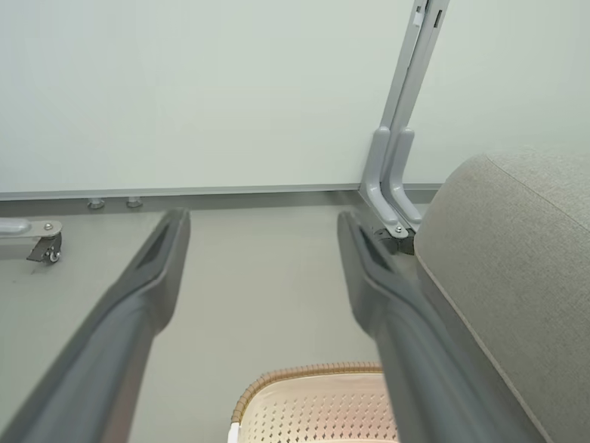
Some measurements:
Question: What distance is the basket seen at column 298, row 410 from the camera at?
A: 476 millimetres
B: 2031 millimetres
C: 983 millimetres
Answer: A

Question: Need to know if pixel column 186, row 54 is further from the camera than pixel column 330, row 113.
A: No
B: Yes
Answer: A

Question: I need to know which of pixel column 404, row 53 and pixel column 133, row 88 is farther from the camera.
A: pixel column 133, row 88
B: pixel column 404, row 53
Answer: B

